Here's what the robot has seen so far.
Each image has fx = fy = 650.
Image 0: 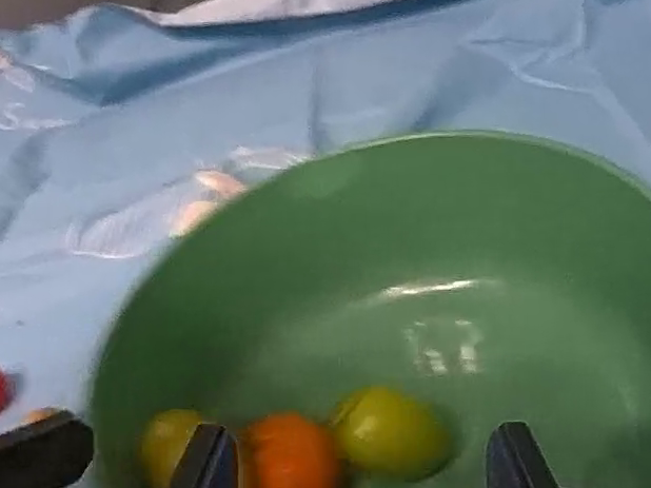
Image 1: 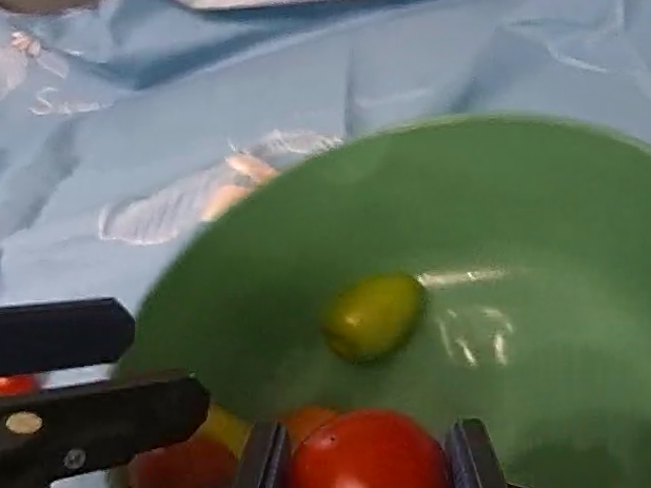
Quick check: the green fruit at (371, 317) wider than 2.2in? No.
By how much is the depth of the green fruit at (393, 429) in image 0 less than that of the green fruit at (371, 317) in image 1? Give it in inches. 1.6in.
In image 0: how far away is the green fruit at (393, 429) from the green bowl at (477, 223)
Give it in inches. 3.9in.
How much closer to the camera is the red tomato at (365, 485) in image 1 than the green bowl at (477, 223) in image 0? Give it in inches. 6.7in.
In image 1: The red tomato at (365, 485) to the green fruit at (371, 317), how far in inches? 6.3in.
